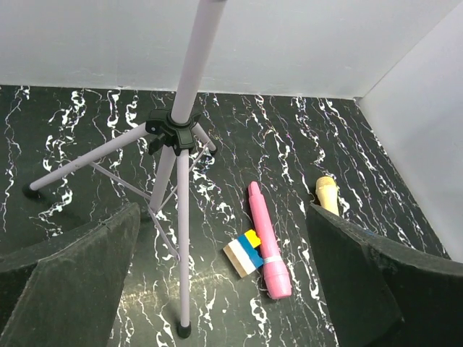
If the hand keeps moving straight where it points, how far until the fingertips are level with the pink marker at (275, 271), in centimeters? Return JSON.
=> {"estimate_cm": 11.0}
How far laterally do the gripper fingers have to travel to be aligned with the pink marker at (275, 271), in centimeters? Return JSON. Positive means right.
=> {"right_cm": 9.0}
